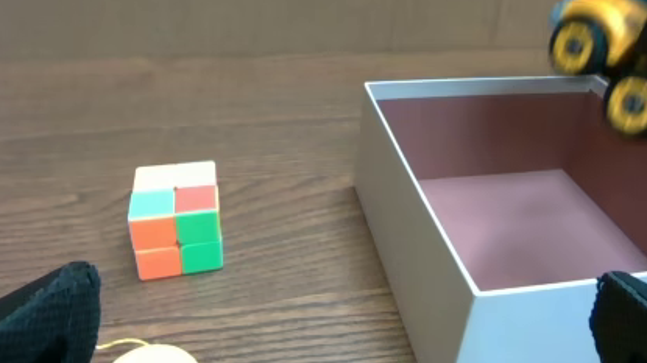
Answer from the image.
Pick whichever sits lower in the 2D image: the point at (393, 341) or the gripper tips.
the point at (393, 341)

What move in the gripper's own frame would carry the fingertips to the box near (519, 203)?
right: 134 mm; down: 169 mm; forward: 255 mm

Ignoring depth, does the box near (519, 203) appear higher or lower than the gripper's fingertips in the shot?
higher

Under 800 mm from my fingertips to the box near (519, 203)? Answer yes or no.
yes

